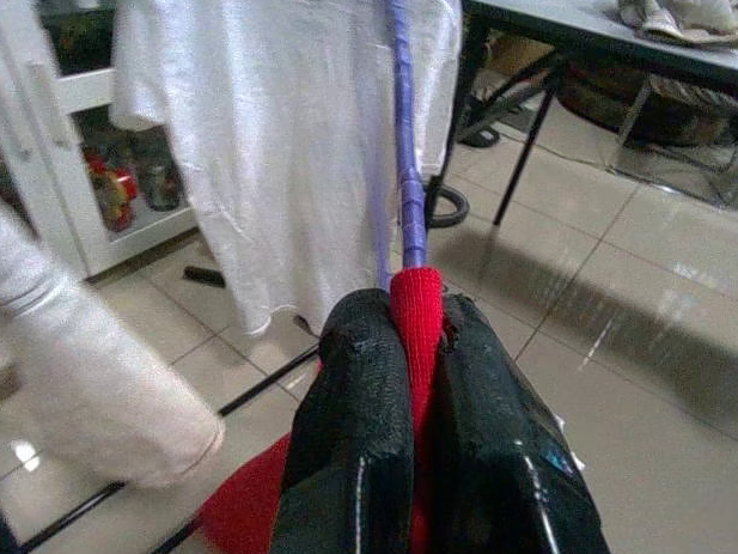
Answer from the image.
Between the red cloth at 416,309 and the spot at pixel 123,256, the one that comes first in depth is the red cloth at 416,309.
